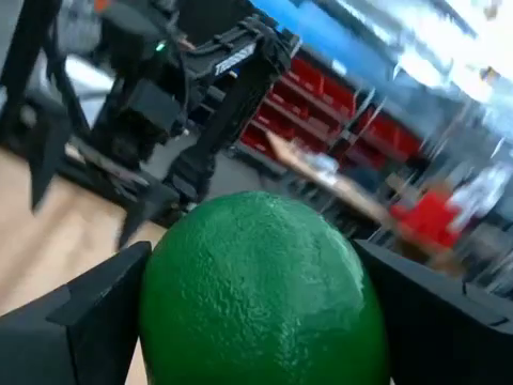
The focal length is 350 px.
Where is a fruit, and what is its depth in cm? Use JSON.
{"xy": [260, 310], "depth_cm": 7.1}
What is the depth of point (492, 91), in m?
3.924
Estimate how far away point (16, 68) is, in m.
0.558
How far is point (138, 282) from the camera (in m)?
0.091
